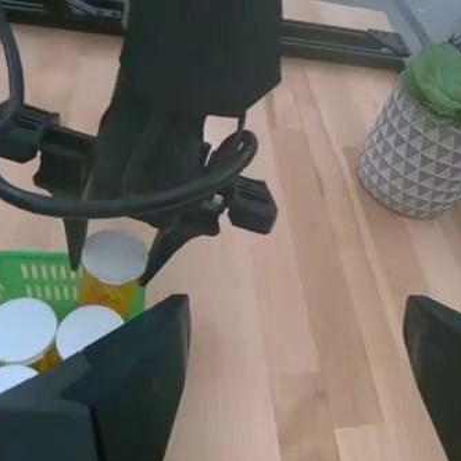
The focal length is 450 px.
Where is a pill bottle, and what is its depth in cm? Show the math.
Location: (113, 254)
Opposite edges: (102, 304), (121, 230)
Size in pixels = √((121 - 102)² + (304 - 230)²) = 76 px
Actual size ≈ 5.4 cm
Depth = focal length × actual size / size in pixels = 450 × 5.4 / 76 = 32.0 cm
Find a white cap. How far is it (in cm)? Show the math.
Location: (92, 321)
Opposite edges: (56, 344), (111, 309)
Size in pixels = √((111 - 56)² + (344 - 309)²) = 65 px
Actual size ≈ 4.1 cm
Depth = focal length × actual size / size in pixels = 450 × 4.1 / 65 = 28.4 cm
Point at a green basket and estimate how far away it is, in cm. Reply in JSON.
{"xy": [24, 272], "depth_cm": 33.2}
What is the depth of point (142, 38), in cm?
17.9
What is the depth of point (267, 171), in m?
0.528
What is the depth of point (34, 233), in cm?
41.2
